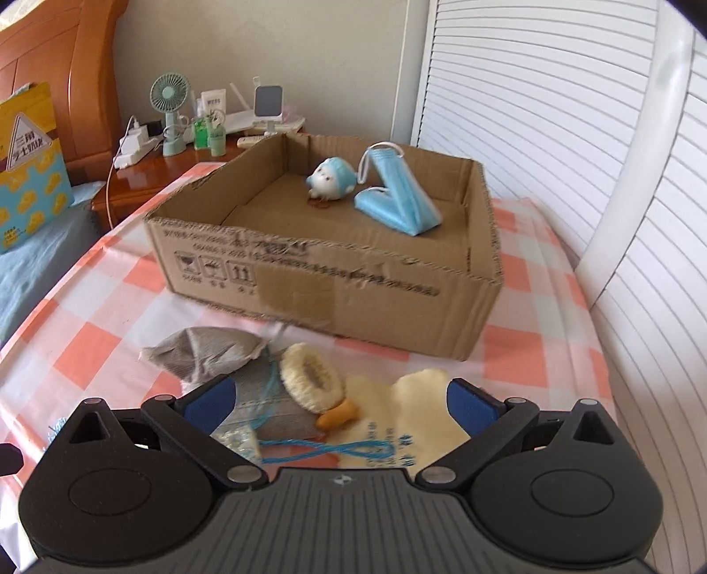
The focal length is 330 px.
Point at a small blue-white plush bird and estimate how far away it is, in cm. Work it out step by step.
Position in the image: (332, 179)
Edges: (306, 186), (355, 172)
Apparent span = √((355 - 306)² + (186 - 172)²) = 51 px
True span ≈ 5.6 cm
Depth = focal length × true span / apparent span = 330 × 5.6 / 51 = 36.2 cm
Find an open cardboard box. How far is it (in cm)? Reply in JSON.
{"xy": [327, 283], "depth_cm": 20.3}
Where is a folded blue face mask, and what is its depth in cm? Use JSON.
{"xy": [398, 199], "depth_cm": 29.8}
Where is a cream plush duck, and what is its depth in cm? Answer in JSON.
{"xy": [354, 398], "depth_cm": 19.3}
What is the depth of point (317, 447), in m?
0.178
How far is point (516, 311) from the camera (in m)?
0.267
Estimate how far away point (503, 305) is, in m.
0.272
